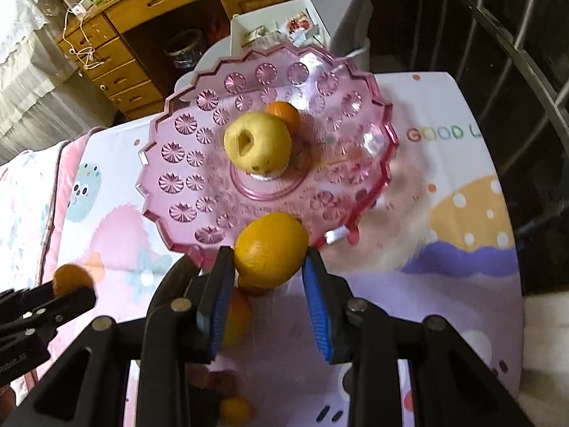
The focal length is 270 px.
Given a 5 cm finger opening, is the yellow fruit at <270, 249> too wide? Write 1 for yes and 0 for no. 0
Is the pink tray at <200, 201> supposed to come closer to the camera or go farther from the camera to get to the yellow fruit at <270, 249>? closer
